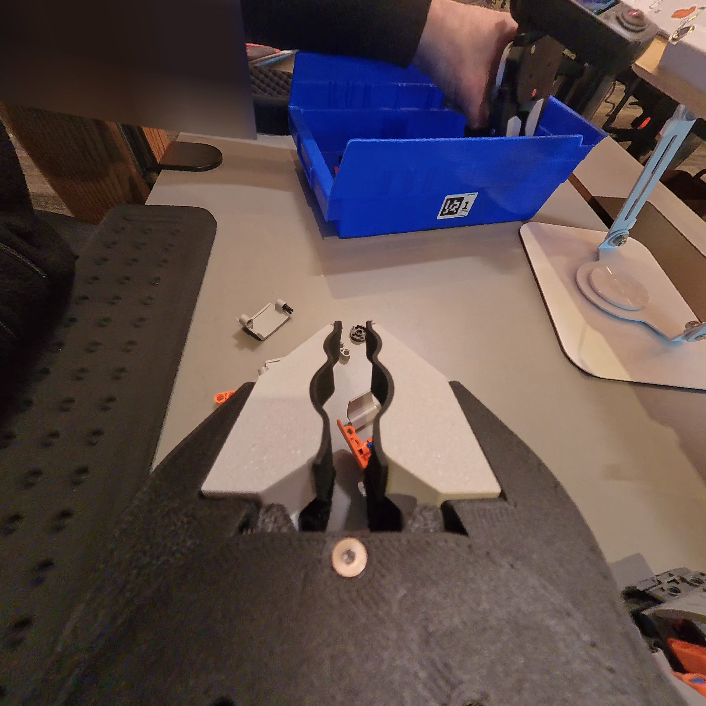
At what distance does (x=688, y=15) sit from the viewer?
0.238 metres

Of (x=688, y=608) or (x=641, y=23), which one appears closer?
(x=688, y=608)

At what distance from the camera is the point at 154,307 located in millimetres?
234

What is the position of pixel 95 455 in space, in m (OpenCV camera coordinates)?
(-0.150, 0.060, 0.173)

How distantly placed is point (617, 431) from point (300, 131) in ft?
1.428

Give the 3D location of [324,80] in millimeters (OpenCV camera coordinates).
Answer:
(-35, -333, 362)

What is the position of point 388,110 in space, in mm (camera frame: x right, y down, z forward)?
(48, -330, 403)

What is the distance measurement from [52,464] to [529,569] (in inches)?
9.17

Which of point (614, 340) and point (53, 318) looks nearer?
point (53, 318)

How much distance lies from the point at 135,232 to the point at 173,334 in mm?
123

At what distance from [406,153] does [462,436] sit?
0.268 m

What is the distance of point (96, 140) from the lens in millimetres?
491

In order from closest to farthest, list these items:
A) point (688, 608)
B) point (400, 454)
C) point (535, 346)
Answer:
point (400, 454) < point (688, 608) < point (535, 346)

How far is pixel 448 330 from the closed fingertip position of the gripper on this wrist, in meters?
0.154

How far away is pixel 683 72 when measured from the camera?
8.75 inches

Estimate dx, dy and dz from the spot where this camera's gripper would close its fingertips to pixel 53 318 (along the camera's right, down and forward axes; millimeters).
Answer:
(-220, -10, 65)

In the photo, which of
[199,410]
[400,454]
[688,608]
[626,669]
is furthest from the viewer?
[199,410]

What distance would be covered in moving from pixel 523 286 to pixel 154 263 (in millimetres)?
364

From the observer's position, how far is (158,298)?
0.783 ft

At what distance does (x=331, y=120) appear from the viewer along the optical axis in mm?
394

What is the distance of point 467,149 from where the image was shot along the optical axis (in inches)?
10.67

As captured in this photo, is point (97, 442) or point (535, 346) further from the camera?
point (535, 346)

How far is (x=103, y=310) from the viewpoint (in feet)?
0.739

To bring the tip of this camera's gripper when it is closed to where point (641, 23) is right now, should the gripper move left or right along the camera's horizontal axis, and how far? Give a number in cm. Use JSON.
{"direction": "right", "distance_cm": 21.9}

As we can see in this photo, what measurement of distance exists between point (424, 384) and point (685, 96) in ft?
1.107

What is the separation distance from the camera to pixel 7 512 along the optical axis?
15.4 centimetres

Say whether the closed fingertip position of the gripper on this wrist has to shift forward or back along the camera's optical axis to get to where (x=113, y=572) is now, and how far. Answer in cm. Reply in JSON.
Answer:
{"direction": "back", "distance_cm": 10.2}
